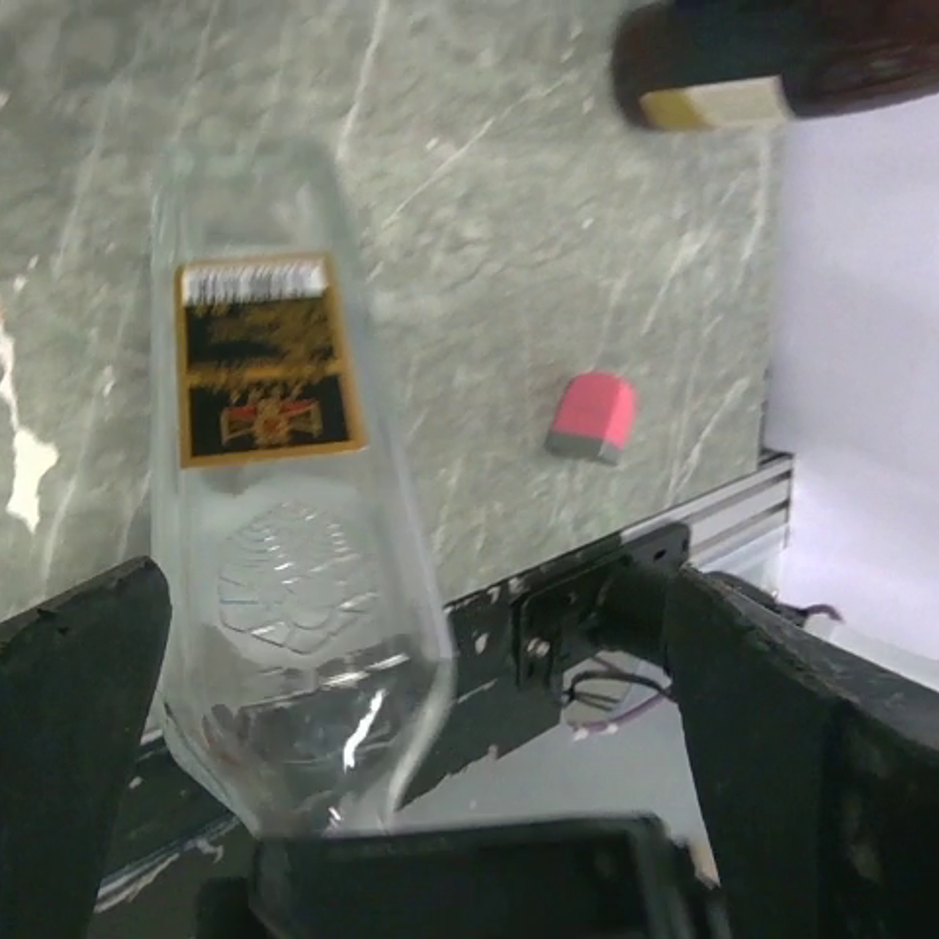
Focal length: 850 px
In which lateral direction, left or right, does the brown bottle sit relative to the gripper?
For the brown bottle, it's right.
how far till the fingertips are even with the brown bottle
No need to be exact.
Around 38cm forward.
